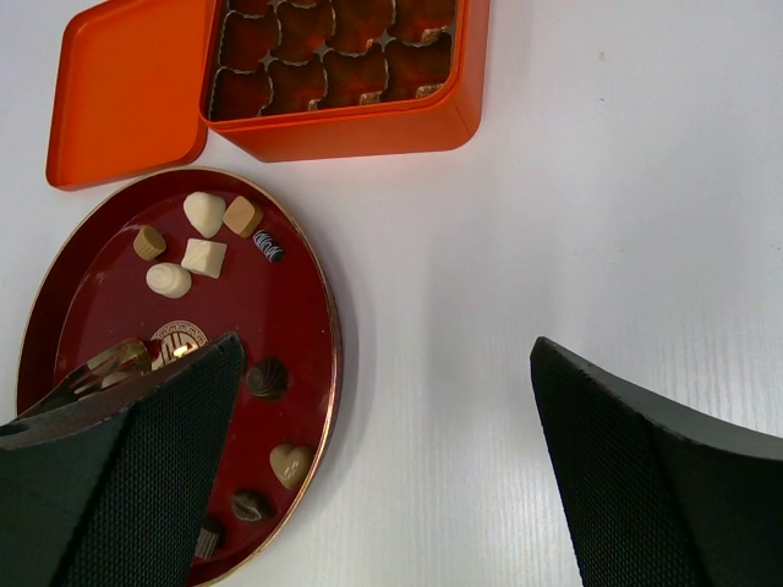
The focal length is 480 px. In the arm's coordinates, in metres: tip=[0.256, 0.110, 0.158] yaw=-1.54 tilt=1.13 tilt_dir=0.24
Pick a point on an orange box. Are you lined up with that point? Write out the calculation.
Orange box: pixel (148, 80)
Spot straight below the gripper: (486, 372)
Offset right in the picture ≈ -0.297 m
Offset up in the picture ≈ 0.266 m
Picture right, in the arm's axes = (cos(yaw), sin(yaw)) = (cos(-1.54), sin(-1.54)) = (0.031, -1.000)
Picture up, in the arm's axes = (-sin(yaw), cos(yaw)) = (1.000, 0.031)
Move = offset right * picture right + offset up * picture up = -0.297 * (0.031, -1.000) + 0.266 * (1.000, 0.031) = (0.257, 0.305) m
Goal = tip + move = (0.256, 0.110) + (0.257, 0.305) = (0.513, 0.415) m
Length of the move = sqrt(0.257^2 + 0.305^2) = 0.399 m
Lined up (within 0.02 m)? 0.399 >= 0.02, so no
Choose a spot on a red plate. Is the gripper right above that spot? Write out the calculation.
Red plate: pixel (96, 302)
Spot straight below the gripper: (486, 372)
Offset right in the picture ≈ -0.332 m
Offset up in the picture ≈ 0.062 m
Picture right, in the arm's axes = (cos(yaw), sin(yaw)) = (cos(-1.54), sin(-1.54)) = (0.031, -1.000)
Picture up, in the arm's axes = (-sin(yaw), cos(yaw)) = (1.000, 0.031)
Move = offset right * picture right + offset up * picture up = -0.332 * (0.031, -1.000) + 0.062 * (1.000, 0.031) = (0.052, 0.334) m
Goal = tip + move = (0.256, 0.110) + (0.052, 0.334) = (0.308, 0.444) m
Length of the move = sqrt(0.052^2 + 0.334^2) = 0.338 m
Lined up (within 0.02 m)? 0.338 >= 0.02, so no
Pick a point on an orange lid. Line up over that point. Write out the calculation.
Orange lid: pixel (126, 119)
Spot straight below the gripper: (486, 372)
Offset right in the picture ≈ -0.320 m
Offset up in the picture ≈ 0.232 m
Picture right, in the arm's axes = (cos(yaw), sin(yaw)) = (cos(-1.54), sin(-1.54)) = (0.031, -1.000)
Picture up, in the arm's axes = (-sin(yaw), cos(yaw)) = (1.000, 0.031)
Move = offset right * picture right + offset up * picture up = -0.320 * (0.031, -1.000) + 0.232 * (1.000, 0.031) = (0.222, 0.327) m
Goal = tip + move = (0.256, 0.110) + (0.222, 0.327) = (0.478, 0.437) m
Length of the move = sqrt(0.222^2 + 0.327^2) = 0.395 m
Lined up already (within 0.02 m)? 0.395 >= 0.02, so no
